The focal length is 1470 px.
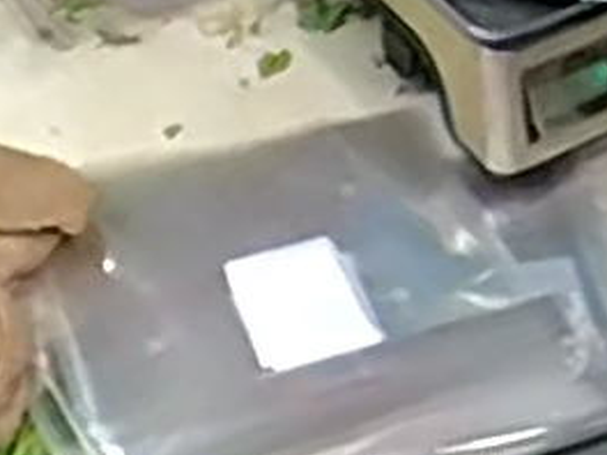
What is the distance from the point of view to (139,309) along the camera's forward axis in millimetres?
795

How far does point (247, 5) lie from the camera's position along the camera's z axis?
962mm

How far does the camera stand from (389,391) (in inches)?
29.09

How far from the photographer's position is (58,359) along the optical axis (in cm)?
75.6

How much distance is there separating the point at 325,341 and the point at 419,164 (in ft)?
0.52

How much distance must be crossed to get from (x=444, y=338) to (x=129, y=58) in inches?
11.88

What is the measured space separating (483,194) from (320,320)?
13.8 centimetres

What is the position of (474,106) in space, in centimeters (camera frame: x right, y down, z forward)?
(9.6, -6.8, 84.6)

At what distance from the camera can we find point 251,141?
88.8cm

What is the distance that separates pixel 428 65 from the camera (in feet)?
2.86

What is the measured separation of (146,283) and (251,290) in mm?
59

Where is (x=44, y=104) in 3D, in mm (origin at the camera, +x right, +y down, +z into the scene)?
(-159, -76, 895)

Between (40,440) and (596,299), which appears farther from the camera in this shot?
(596,299)

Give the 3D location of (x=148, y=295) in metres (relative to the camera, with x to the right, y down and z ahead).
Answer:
(-0.085, 0.037, 0.803)

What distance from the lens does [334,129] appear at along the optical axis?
89.6cm

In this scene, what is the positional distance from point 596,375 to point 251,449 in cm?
18.5

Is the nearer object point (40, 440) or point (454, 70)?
point (40, 440)

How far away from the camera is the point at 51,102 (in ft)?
2.94

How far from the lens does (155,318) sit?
0.79 metres

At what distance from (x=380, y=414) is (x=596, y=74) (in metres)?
0.25
